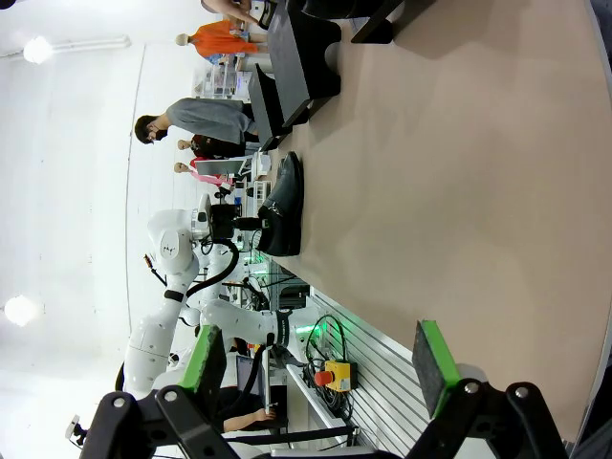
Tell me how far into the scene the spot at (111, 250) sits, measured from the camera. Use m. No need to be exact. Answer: approx. 4.54 metres
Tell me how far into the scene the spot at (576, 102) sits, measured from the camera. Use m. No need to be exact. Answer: approx. 0.17 metres
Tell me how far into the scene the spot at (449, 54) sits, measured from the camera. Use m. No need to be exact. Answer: approx. 0.30 metres
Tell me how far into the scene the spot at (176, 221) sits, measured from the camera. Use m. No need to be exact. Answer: approx. 0.86 metres
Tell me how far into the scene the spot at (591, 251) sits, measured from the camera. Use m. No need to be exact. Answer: approx. 0.17 metres
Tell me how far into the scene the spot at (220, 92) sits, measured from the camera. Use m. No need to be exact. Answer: approx. 4.82 metres
